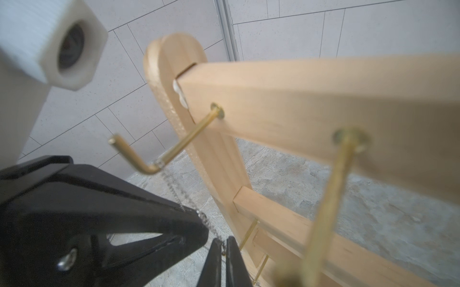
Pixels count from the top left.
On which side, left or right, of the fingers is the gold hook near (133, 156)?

left

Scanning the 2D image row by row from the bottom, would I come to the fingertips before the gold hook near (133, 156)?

yes

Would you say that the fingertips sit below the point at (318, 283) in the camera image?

no

